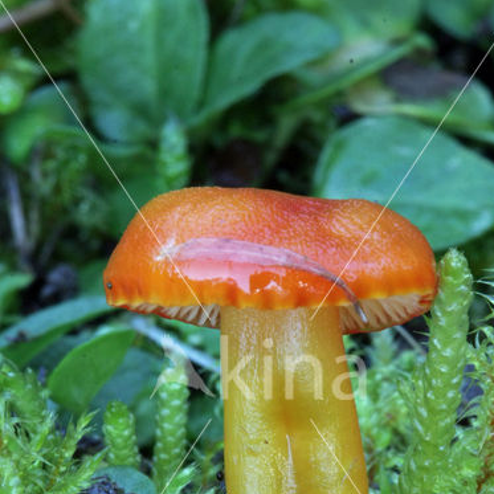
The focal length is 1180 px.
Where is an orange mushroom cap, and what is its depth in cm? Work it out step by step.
Location: (270, 258)
Endpoints: (114, 250), (432, 264)
Span in pixels = sqrt((432 - 114)^2 + (264 - 250)^2) = 318 px
True span ≈ 2.9 cm
Distance = focal length * true span / span in pixels = 1180 * 2.9 / 318 = 10.8 cm
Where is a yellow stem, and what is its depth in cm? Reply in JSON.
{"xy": [289, 485], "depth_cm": 11.9}
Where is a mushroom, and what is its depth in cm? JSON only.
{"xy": [282, 386], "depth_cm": 11.8}
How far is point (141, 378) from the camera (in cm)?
15.9
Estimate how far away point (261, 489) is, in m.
0.12
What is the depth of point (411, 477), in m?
0.13
